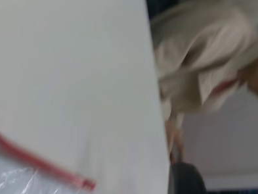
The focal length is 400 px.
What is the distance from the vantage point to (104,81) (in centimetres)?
57.4

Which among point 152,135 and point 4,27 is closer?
point 4,27

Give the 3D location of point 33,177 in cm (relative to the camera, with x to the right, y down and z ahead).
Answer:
(-8.8, 7.4, 36.9)

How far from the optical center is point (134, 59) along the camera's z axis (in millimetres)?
732

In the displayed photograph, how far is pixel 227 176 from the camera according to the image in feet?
6.765

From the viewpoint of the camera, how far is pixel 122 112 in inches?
24.96

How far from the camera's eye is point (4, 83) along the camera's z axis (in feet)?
1.129

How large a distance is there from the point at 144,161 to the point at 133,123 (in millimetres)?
79

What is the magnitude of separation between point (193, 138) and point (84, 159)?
5.529 ft

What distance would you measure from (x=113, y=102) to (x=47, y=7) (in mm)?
210

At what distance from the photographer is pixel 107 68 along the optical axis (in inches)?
23.26

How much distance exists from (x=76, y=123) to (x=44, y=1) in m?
0.143

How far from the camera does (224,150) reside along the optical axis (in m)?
2.079

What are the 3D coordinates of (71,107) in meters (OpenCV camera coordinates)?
(-0.067, 0.012, 0.465)

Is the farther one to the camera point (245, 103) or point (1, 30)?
point (245, 103)

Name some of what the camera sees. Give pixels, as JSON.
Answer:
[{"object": "beige shirt", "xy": [220, 62]}]

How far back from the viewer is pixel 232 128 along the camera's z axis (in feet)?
6.762
